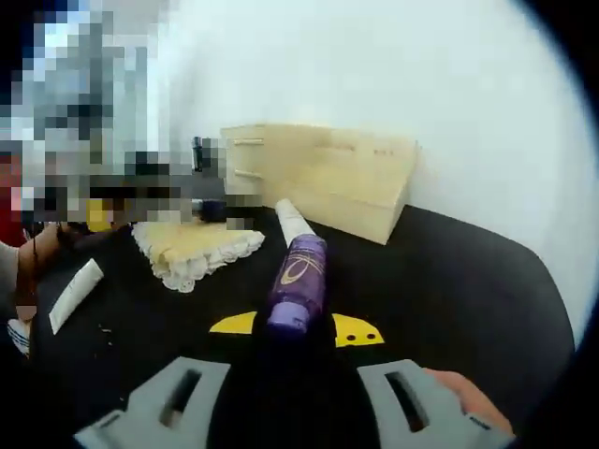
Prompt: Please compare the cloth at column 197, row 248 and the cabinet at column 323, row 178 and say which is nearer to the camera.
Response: cloth

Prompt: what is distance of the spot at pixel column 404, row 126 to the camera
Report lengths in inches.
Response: 13

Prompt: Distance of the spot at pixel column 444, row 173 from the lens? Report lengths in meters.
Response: 0.32

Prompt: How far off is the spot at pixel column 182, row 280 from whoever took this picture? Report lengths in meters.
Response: 0.16

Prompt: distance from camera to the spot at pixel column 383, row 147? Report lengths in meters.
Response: 0.35

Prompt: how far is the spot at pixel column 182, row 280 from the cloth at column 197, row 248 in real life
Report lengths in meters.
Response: 0.04

